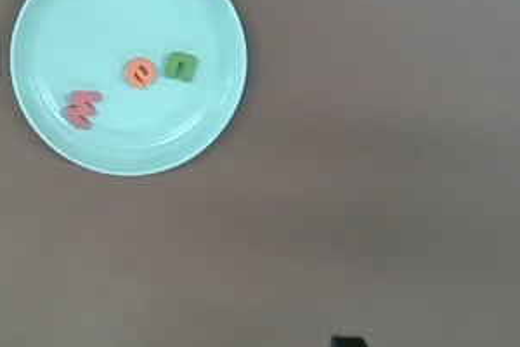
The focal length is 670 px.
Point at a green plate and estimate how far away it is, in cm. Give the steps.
Pixel: (125, 0)
Opposite edges: (9, 59), (247, 59)
Span in pixels = 247 - 9 = 238 px
Actual span ≈ 19.9 cm
Depth = focal length × actual span / span in pixels = 670 × 19.9 / 238 = 56.0 cm
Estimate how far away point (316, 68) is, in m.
0.599
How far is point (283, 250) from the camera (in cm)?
64.4
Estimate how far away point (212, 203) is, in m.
0.628
